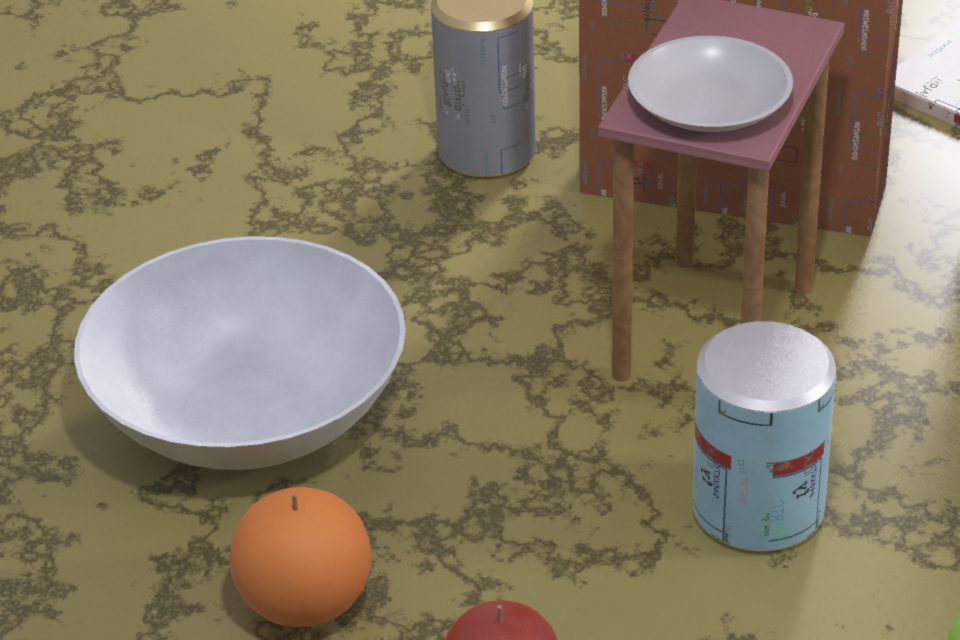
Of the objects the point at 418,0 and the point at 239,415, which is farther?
the point at 418,0

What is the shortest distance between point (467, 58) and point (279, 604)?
1.442 feet

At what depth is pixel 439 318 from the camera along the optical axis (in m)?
1.513

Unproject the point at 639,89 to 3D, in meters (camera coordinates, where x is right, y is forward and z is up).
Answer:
(0.088, 1.342, 0.127)

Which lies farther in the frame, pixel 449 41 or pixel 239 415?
pixel 449 41

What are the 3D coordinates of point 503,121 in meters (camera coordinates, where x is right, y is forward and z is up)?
(0.015, 1.595, 0.130)

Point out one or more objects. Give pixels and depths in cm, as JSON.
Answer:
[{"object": "can", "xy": [484, 85], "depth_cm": 157.5}]

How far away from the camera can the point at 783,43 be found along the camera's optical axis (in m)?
1.398

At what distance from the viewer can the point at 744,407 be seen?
1.278m

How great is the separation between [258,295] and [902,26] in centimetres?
55.0

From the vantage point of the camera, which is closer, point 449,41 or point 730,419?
point 730,419

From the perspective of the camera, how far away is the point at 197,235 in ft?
5.207

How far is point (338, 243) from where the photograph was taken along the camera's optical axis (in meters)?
1.576

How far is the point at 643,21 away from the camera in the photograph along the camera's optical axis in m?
1.513

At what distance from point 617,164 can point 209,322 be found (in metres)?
0.286

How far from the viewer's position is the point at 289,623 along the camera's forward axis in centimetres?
128.8

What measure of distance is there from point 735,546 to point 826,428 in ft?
0.288

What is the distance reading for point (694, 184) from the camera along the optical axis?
4.942ft
